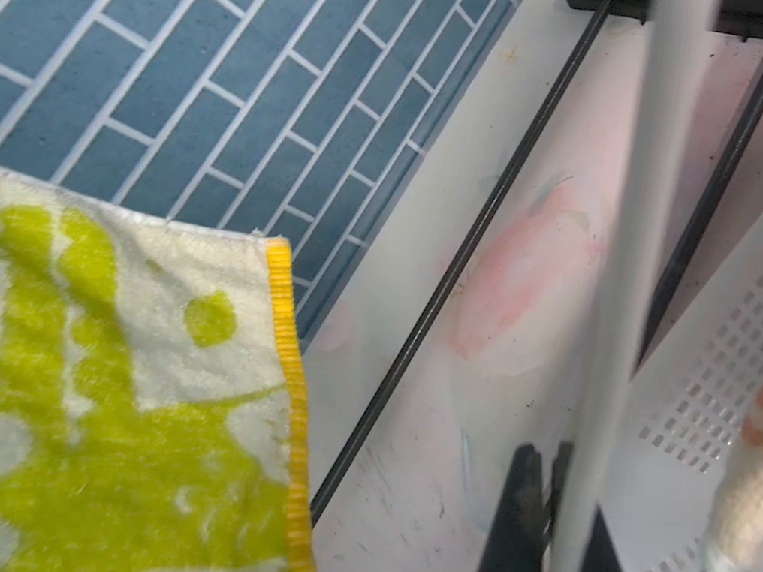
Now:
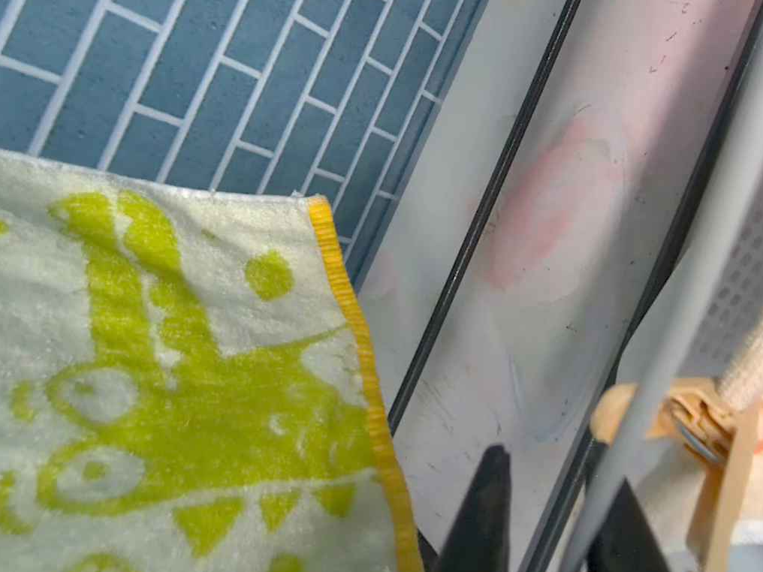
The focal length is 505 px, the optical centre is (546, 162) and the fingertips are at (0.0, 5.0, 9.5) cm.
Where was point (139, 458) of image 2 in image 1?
[14, 529]
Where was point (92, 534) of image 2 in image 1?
out of view
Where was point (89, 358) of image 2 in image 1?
out of view
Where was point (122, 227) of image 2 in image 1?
[59, 248]
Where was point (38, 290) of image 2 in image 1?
out of view
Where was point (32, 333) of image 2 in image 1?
out of view
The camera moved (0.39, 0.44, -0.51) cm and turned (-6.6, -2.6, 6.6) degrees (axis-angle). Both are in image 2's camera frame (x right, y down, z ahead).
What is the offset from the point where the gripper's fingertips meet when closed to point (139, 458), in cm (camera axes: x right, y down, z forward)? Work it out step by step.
Same point in image 1: (14, 529)
Lens distortion: small, but non-square pixels can throw off triangulation
Depth ≈ 19.5 cm
Right of the camera ≈ -15.7 cm
Down from the camera ≈ 10.6 cm
Offset = (right, down, depth) − fingertips = (-15.7, 10.6, 19.5) − (0.0, 5.0, 9.5) = (-15.7, 5.6, 10.0) cm
Is that point where the fingertips would close? no
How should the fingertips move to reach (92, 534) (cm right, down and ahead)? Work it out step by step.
Same point in image 1: out of view, so can't triangulate
Depth ≈ 17.1 cm
Right of the camera ≈ -15.4 cm
Down from the camera ≈ 11.8 cm
Offset = (right, down, depth) − fingertips = (-15.4, 11.8, 17.1) − (0.0, 5.0, 9.5) = (-15.4, 6.8, 7.6) cm
Is that point where the fingertips would close? no
